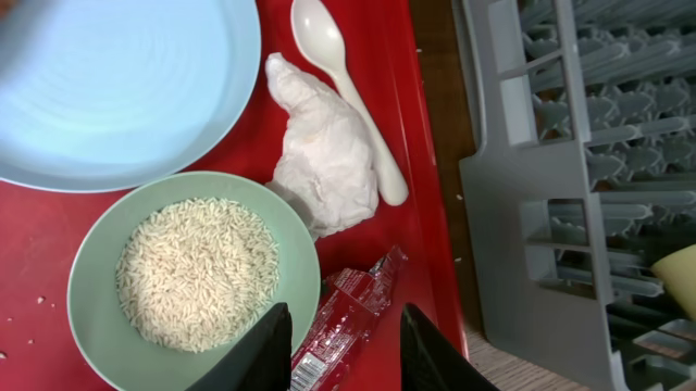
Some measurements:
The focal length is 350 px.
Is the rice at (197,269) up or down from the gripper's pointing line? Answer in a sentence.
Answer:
In the gripper frame, the vertical direction toward the rice at (197,269) is down.
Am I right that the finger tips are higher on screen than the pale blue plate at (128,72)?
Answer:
No.
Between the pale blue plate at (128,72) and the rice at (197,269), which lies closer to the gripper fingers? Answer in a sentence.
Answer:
Of the rice at (197,269) and the pale blue plate at (128,72), the fingertips are closer to the rice.
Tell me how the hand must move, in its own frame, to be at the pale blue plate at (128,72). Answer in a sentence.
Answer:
Using the gripper's own axes, the move from the fingertips to the pale blue plate at (128,72) is 13.1 cm to the left, 4.7 cm up and 15.0 cm forward.
